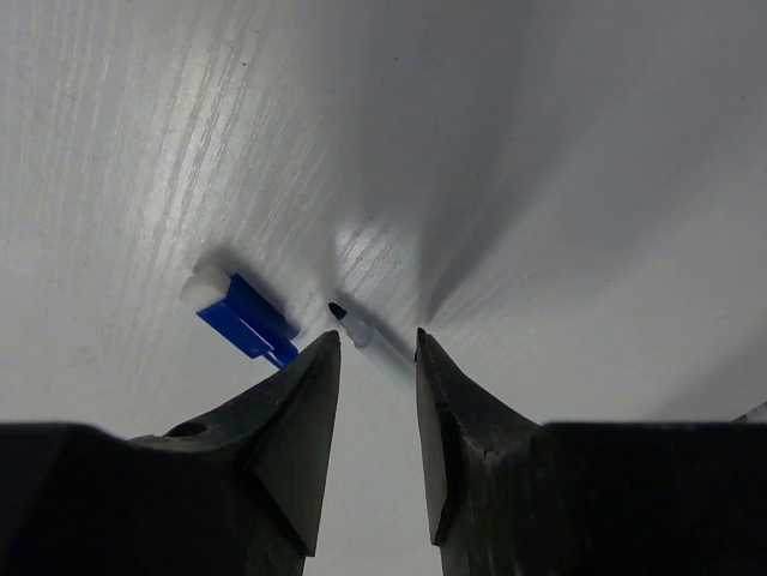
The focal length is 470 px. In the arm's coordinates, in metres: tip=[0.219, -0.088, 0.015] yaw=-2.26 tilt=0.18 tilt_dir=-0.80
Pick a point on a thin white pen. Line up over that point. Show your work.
Thin white pen: at (368, 341)
Spot straight below the gripper: (376, 324)
Gap right in the image ~ -0.004 m
Gap up in the image ~ -0.008 m
Image right, in the arm's axes = (cos(yaw), sin(yaw)) = (cos(-2.26), sin(-2.26)) = (-0.636, -0.772)
Image up, in the arm's axes = (-sin(yaw), cos(yaw)) = (0.772, -0.636)
Move = gap right * image right + gap up * image up = -0.004 * (-0.636, -0.772) + (-0.008) * (0.772, -0.636) = (-0.004, 0.008) m
Goal = tip + move = (0.219, -0.088) + (-0.004, 0.008) = (0.215, -0.080) m
Distance to move = sqrt((-0.004)**2 + 0.008**2) = 0.009 m
Already lined up (within 0.02 m)? 0.009 < 0.02, so yes
